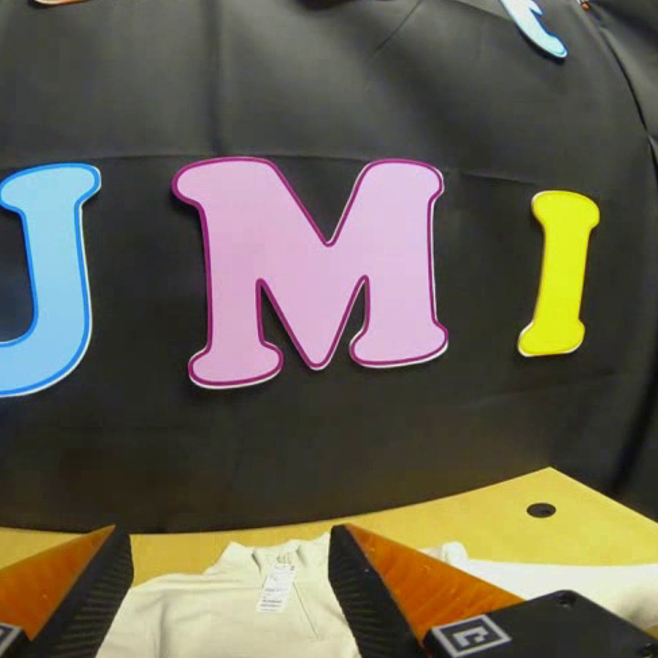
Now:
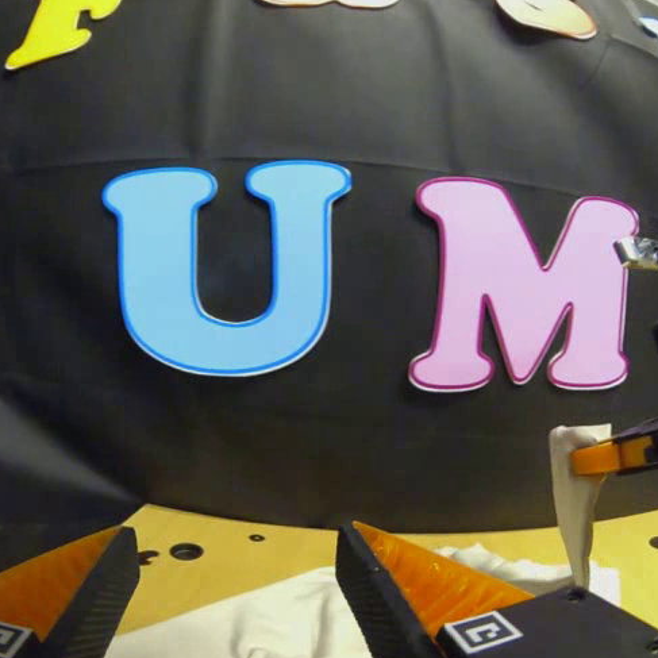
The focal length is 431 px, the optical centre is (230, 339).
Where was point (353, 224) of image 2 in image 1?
[112, 225]
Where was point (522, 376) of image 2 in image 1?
[319, 361]
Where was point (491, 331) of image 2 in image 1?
[273, 318]
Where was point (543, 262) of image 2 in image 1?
[326, 237]
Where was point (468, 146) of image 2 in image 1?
[233, 124]
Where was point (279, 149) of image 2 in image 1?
[31, 155]
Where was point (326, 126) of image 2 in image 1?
[80, 124]
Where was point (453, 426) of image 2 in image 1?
[254, 420]
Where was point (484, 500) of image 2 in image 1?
[314, 488]
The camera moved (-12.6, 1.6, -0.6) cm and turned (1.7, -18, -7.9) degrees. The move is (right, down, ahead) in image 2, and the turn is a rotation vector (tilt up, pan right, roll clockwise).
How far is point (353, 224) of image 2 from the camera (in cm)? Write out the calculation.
Match in image 1: (112, 225)
Lens distortion: too large to triangulate
Depth by eye ≈ 51.9 cm
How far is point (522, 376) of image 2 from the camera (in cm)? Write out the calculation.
Match in image 1: (319, 361)
Lens distortion: too large to triangulate
Depth by eye ≈ 48.5 cm
